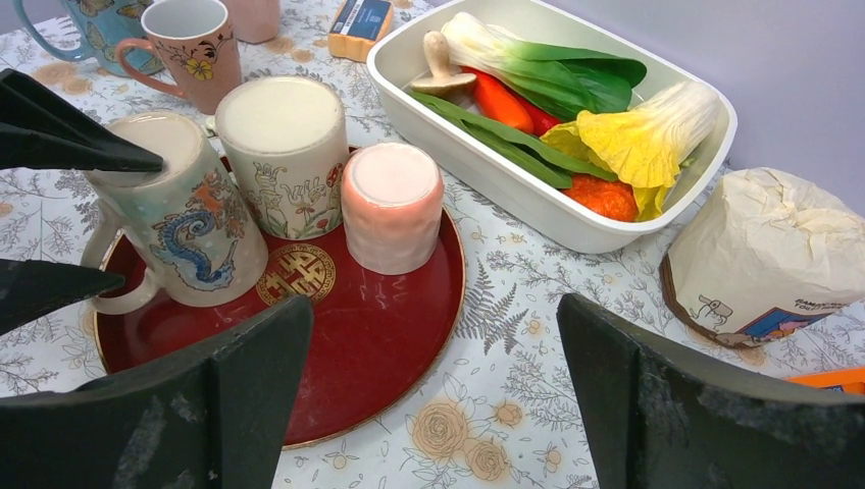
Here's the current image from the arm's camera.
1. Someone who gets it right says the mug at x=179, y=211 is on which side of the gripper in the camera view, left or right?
left
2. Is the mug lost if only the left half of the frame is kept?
no
